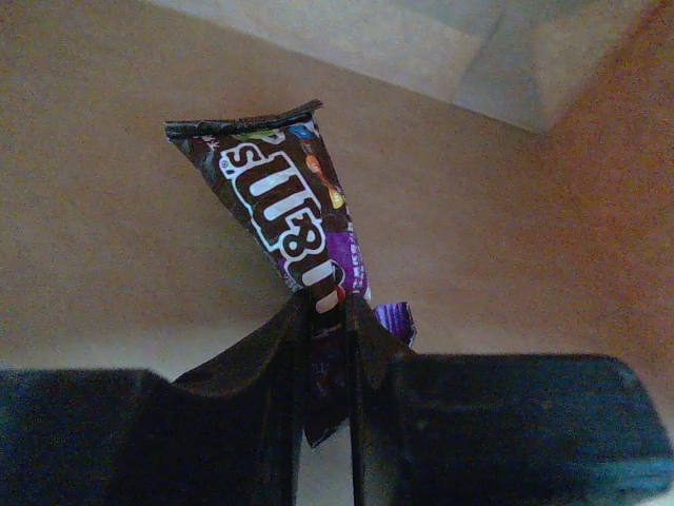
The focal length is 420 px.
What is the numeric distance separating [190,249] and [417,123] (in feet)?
0.46

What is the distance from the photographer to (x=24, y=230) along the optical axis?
14.7 centimetres

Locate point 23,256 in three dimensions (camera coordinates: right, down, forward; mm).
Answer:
(-113, 2, 144)

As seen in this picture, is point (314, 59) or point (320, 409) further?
point (314, 59)

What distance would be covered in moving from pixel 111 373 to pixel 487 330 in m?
0.18

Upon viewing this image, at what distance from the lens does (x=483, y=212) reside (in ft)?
0.72

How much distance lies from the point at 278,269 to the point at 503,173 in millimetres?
160

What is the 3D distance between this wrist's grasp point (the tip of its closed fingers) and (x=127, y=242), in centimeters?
8.2

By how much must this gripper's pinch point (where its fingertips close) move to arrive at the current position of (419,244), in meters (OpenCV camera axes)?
(0.039, -0.020, 0.049)

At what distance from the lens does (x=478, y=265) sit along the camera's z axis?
0.21 m

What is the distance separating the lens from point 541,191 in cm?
24.2

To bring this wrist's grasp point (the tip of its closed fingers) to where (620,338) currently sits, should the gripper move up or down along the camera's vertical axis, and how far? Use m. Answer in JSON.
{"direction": "down", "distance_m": 0.031}

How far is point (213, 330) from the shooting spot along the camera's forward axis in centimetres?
15.5

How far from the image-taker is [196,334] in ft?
0.50

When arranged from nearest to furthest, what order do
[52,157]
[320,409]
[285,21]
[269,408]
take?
[269,408] < [320,409] < [52,157] < [285,21]

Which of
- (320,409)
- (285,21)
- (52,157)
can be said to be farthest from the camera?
(285,21)

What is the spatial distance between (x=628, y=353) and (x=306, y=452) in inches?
7.11

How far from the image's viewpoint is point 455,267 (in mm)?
200

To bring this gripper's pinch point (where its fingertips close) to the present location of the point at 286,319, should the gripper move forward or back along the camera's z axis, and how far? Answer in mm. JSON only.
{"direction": "back", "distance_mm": 38}

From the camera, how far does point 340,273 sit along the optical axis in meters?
0.14

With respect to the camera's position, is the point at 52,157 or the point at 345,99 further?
the point at 345,99

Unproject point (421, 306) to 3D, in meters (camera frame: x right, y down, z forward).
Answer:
(0.034, 0.025, 0.185)

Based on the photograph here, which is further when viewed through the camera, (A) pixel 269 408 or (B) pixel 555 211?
(B) pixel 555 211

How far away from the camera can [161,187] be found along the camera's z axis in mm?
169

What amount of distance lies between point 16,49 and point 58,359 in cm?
13.0

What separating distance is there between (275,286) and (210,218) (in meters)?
0.04

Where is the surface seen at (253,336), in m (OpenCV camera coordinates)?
(-0.022, 0.021, 0.099)
